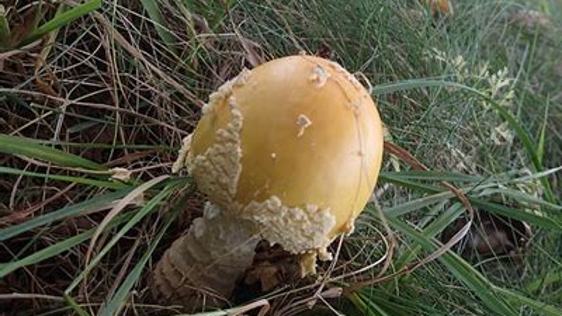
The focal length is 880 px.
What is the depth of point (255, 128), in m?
0.26
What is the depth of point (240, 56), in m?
0.38
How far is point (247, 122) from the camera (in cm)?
26.4
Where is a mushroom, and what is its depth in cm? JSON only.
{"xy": [274, 173], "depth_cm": 26.2}
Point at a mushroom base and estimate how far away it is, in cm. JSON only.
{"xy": [205, 259], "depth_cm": 29.4}
